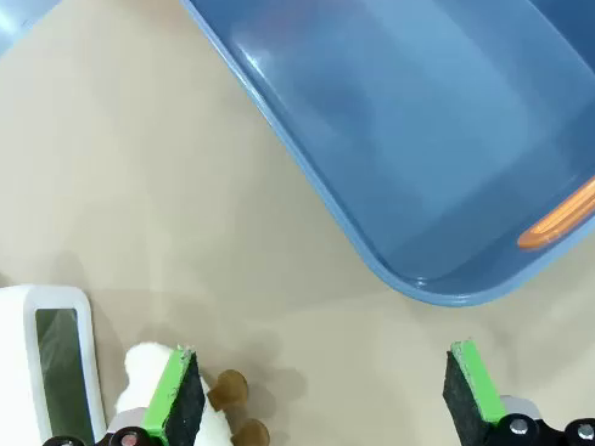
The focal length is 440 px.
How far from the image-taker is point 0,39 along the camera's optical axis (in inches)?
59.66

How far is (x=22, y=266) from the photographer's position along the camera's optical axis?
28.2cm

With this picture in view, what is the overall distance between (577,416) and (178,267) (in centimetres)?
25.8

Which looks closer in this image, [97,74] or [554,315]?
[554,315]

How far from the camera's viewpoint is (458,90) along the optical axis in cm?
24.3

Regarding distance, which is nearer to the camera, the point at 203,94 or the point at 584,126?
the point at 584,126

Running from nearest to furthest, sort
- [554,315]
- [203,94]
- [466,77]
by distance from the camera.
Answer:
1. [554,315]
2. [466,77]
3. [203,94]

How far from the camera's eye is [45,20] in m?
0.314

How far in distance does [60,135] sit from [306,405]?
0.828 feet

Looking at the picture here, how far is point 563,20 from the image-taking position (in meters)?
0.222

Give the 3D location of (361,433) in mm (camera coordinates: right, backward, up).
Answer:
(35, -227, -118)

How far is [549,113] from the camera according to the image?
231mm

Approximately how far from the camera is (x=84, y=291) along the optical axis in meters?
0.269

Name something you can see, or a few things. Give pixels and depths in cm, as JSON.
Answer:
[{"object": "white plush toy", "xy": [136, 367], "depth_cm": 22.3}, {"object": "digital clock", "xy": [51, 361], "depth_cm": 21.3}]

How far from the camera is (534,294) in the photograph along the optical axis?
223 mm

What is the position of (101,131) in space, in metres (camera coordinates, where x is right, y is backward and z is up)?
(-0.137, -0.283, 0.064)

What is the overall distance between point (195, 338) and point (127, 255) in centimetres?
6.9

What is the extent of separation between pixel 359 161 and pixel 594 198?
129 mm
